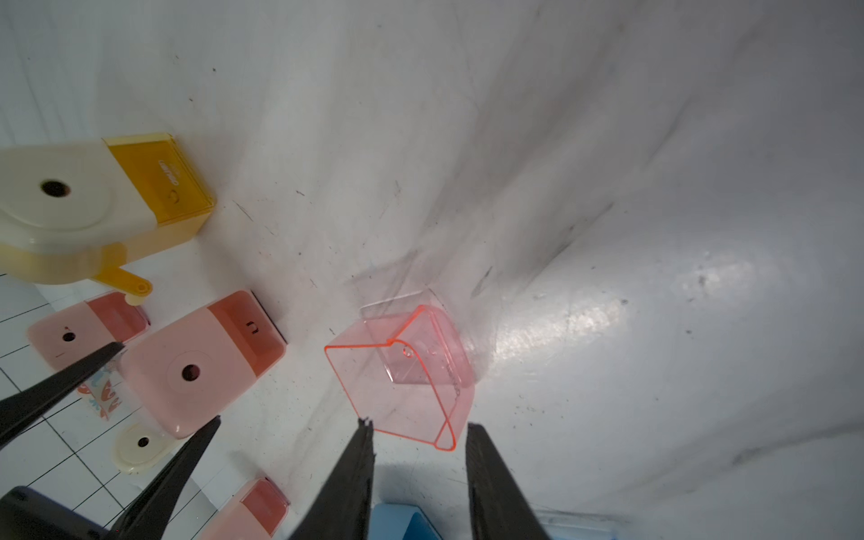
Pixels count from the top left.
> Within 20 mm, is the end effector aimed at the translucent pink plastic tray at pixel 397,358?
Nope.
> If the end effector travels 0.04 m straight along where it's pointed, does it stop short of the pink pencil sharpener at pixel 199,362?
Yep.
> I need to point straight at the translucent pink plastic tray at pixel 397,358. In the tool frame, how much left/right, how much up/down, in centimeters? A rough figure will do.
left 1 / down 3
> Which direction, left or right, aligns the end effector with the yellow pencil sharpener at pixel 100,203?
left
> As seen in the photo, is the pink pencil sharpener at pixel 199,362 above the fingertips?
Yep.
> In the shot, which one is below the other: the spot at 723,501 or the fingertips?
The spot at 723,501.
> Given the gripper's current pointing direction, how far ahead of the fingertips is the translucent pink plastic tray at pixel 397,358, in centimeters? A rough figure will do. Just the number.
7
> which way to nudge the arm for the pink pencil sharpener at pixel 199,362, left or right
left
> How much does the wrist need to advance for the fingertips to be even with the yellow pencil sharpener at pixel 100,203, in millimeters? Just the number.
78
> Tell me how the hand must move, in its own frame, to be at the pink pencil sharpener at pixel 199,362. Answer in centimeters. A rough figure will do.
left 13 / down 3 / forward 7
